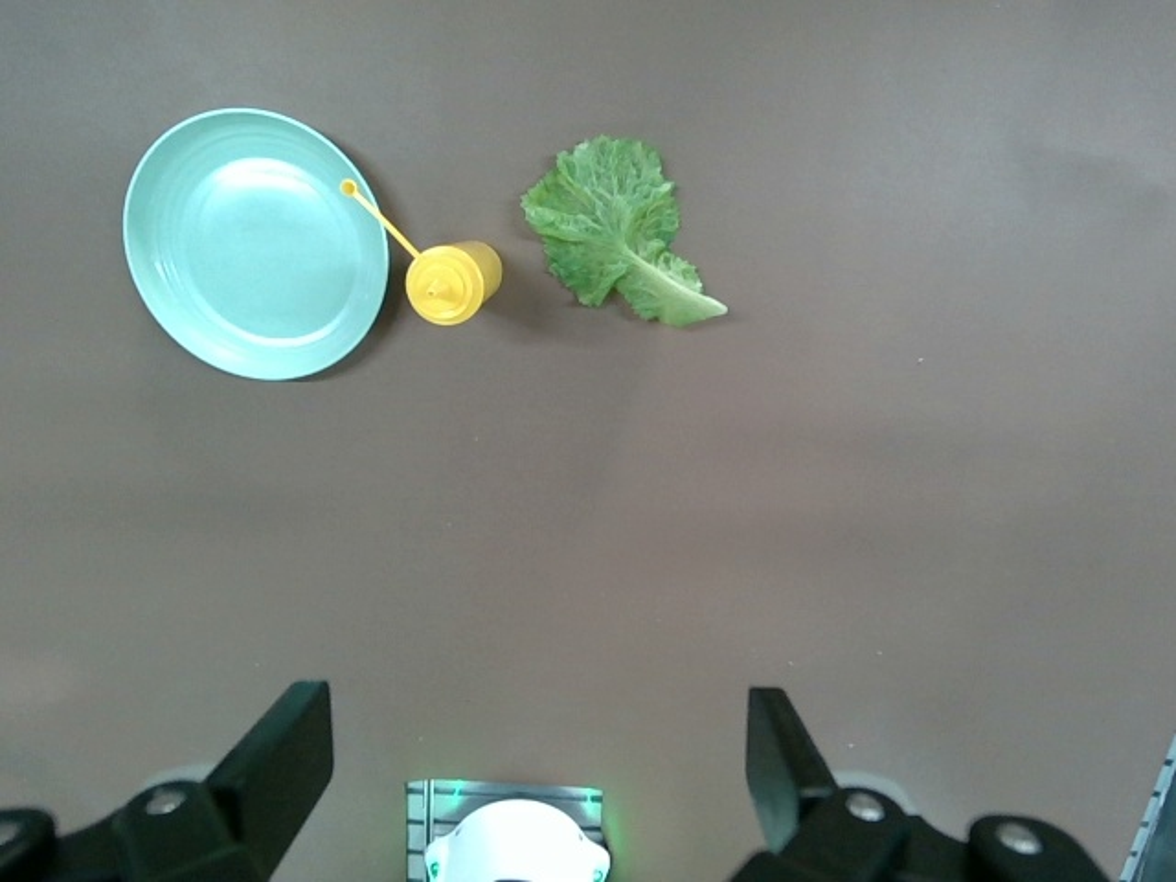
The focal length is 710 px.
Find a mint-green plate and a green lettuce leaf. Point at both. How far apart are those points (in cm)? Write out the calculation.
Mint-green plate: pixel (260, 265), depth ≈ 55.8 cm
Green lettuce leaf: pixel (601, 212), depth ≈ 53.8 cm
Gap in the image plane ≈ 27.2 cm
Depth gap = 55.8 − 53.8 = 2.0 cm
Straight-line distance = √(gap in the image plane² + depth gap²) = √(27.2² + 2.0²) = 27.3 cm
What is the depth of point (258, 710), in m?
0.681
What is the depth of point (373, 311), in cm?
55.4
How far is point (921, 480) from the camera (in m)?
0.626
